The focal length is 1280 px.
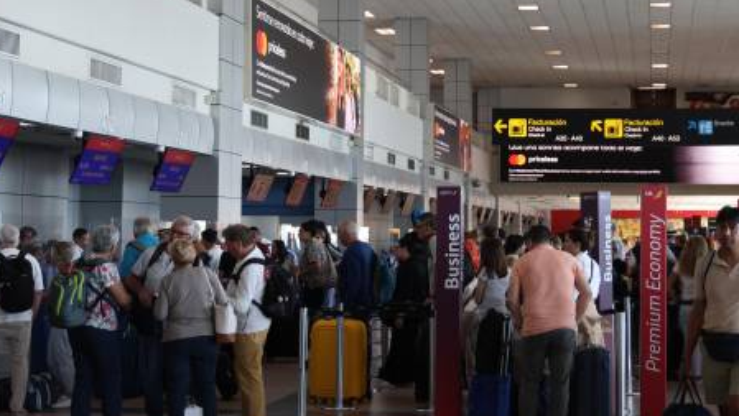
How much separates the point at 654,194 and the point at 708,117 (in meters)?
17.8

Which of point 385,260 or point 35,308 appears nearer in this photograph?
point 35,308

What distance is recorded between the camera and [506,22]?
26.4m

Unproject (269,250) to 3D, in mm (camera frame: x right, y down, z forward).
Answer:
(-1286, 549, 16613)

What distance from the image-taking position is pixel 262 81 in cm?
1676

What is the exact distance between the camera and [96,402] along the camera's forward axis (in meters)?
11.5

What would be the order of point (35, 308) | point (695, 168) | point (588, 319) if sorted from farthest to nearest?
point (695, 168) > point (35, 308) > point (588, 319)

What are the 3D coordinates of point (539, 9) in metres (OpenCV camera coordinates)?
(3.29, -3.87, 24.68)

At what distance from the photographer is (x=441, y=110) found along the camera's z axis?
2843cm

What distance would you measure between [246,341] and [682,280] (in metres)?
5.35

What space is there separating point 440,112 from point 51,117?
1708cm

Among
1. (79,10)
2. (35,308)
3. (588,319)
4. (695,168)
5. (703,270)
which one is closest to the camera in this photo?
(703,270)

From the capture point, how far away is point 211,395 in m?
8.73

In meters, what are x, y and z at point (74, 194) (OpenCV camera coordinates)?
(-3.71, -0.17, 16.45)

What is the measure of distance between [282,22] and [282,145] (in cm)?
182

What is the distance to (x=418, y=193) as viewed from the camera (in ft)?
88.4

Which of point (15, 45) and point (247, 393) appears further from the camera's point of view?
point (15, 45)

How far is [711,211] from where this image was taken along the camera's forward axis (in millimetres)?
44939

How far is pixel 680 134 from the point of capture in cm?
2637

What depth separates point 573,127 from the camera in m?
26.6

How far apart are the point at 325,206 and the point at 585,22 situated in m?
7.92

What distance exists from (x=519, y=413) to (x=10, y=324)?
168 inches
